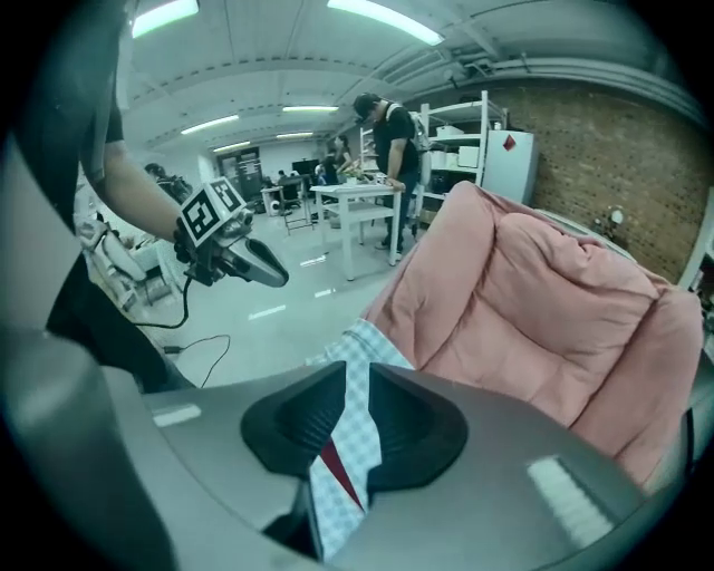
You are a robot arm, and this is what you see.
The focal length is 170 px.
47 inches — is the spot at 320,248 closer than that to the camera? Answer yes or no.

No

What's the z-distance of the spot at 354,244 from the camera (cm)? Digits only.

226.0

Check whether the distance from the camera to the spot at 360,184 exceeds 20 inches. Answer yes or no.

Yes

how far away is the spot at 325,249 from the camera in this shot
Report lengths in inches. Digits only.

79.5

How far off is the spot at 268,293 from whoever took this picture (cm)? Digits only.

144.0

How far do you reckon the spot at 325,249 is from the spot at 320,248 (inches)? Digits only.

8.9

